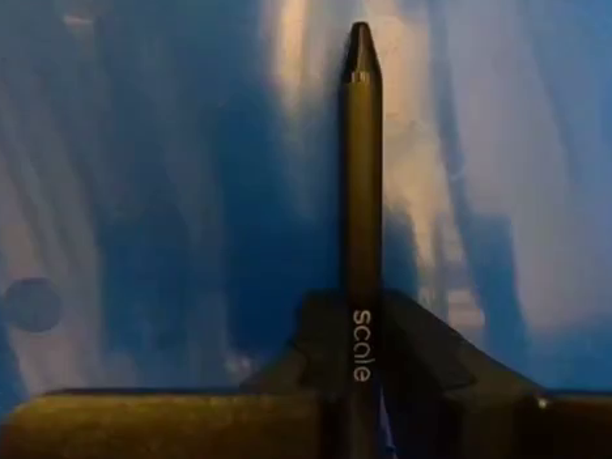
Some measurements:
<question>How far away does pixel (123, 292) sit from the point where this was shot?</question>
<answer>Around 87 millimeters.</answer>
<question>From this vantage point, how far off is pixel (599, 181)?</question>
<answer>87 millimeters, roughly.</answer>
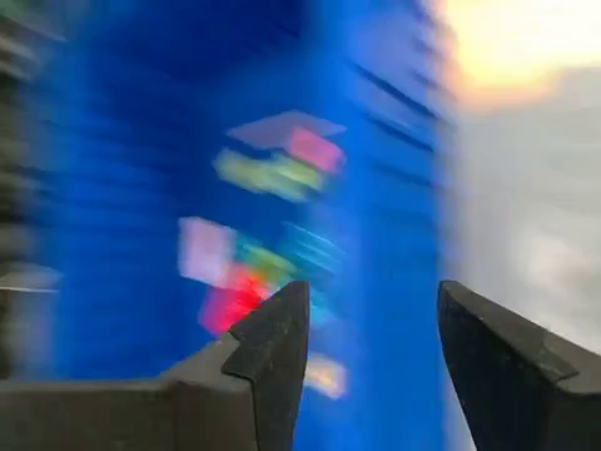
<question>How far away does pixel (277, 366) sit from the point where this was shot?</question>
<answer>Around 71 millimeters.</answer>
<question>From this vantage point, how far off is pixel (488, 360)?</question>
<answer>73 millimeters, roughly.</answer>
